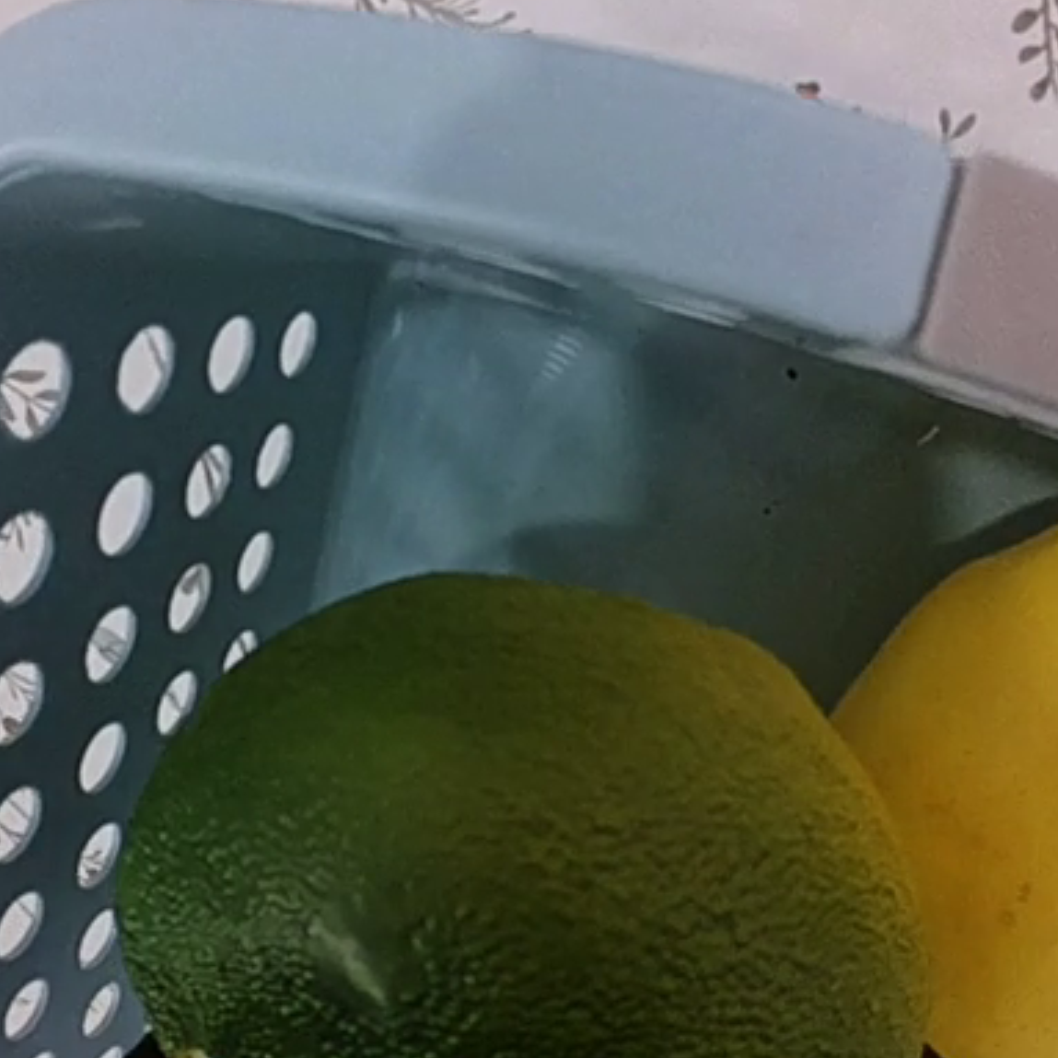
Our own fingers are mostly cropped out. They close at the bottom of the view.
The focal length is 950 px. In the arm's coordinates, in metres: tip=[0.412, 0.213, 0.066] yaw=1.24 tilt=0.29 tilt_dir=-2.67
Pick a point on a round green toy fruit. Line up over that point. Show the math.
Round green toy fruit: at (509, 888)
Spot straight below the gripper: (592, 786)
Offset right in the picture ≈ 0.005 m (measured parallel to the ground, though from here the point appears left of the landing spot)
Offset up in the picture ≈ 0.037 m (measured parallel to the ground, though from here the point appears below the landing spot)
Picture right, in the arm's axes = (cos(yaw), sin(yaw)) = (cos(1.24), sin(1.24)) = (0.325, 0.946)
Picture up, in the arm's axes = (-sin(yaw), cos(yaw)) = (-0.946, 0.325)
Move = offset right · picture right + offset up · picture up = 0.005 · (0.325, 0.946) + 0.037 · (-0.946, 0.325) = (-0.033, 0.017) m
New position = tip + move = (0.412, 0.213) + (-0.033, 0.017) = (0.379, 0.230) m
Distance to move = √((-0.033)² + 0.017²) = 0.037 m
Lined up before moving (within 0.02 m)? 0.037 ≥ 0.02, so no
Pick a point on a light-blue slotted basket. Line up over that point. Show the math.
Light-blue slotted basket: at (454, 142)
Spot straight below the gripper: (592, 786)
Offset right in the picture ≈ 0.004 m
Offset up in the picture ≈ 0.081 m
Picture right, in the arm's axes = (cos(yaw), sin(yaw)) = (cos(1.24), sin(1.24)) = (0.325, 0.946)
Picture up, in the arm's axes = (-sin(yaw), cos(yaw)) = (-0.946, 0.325)
Move = offset right · picture right + offset up · picture up = 0.004 · (0.325, 0.946) + 0.081 · (-0.946, 0.325) = (-0.075, 0.030) m
New position = tip + move = (0.412, 0.213) + (-0.075, 0.030) = (0.337, 0.243) m
Distance to move = √((-0.075)² + 0.030²) = 0.081 m
Lined up before moving (within 0.02 m)? 0.081 ≥ 0.02, so no
